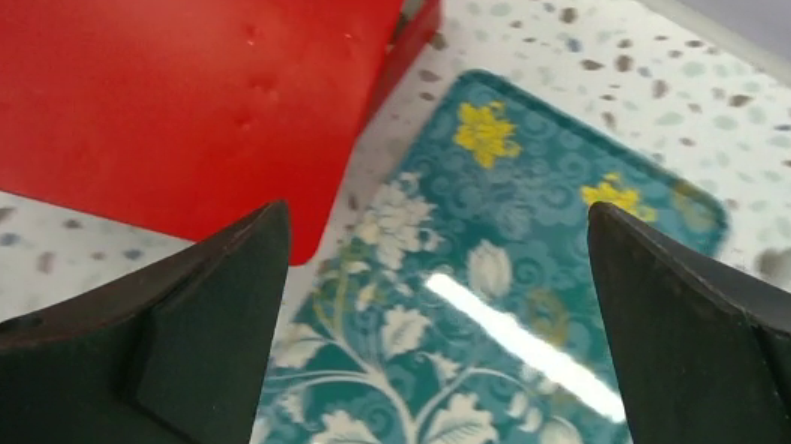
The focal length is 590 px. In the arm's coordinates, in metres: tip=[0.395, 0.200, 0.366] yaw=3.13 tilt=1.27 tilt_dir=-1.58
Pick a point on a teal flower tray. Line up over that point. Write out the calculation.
Teal flower tray: at (440, 368)
Going straight down, the gripper lands at: (452, 336)
Gap right in the image ≈ -0.009 m
Gap up in the image ≈ -0.024 m
Image right, in the arm's axes = (cos(yaw), sin(yaw)) = (cos(3.13), sin(3.13)) = (-1.000, 0.012)
Image up, in the arm's axes = (-sin(yaw), cos(yaw)) = (-0.012, -1.000)
Move = gap right × image right + gap up × image up = -0.009 × (-1.000, 0.012) + (-0.024) × (-0.012, -1.000) = (0.009, 0.024) m
New position = tip + move = (0.395, 0.200) + (0.009, 0.024) = (0.404, 0.224) m
Distance to move = √(0.009² + 0.024²) = 0.026 m
Lined up before moving (within 0.02 m)? 0.026 ≥ 0.02, so no
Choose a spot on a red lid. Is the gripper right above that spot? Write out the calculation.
Red lid: at (167, 68)
Going straight down, the gripper lands at: (452, 336)
Gap right in the image ≈ -0.128 m
Gap up in the image ≈ 0.097 m
Image right, in the arm's axes = (cos(yaw), sin(yaw)) = (cos(3.13), sin(3.13)) = (-1.000, 0.012)
Image up, in the arm's axes = (-sin(yaw), cos(yaw)) = (-0.012, -1.000)
Move = gap right × image right + gap up × image up = -0.128 × (-1.000, 0.012) + 0.097 × (-0.012, -1.000) = (0.127, -0.099) m
New position = tip + move = (0.395, 0.200) + (0.127, -0.099) = (0.522, 0.101) m
Distance to move = √(0.127² + (-0.099)²) = 0.161 m
Lined up (within 0.02 m)? 0.161 ≥ 0.02, so no
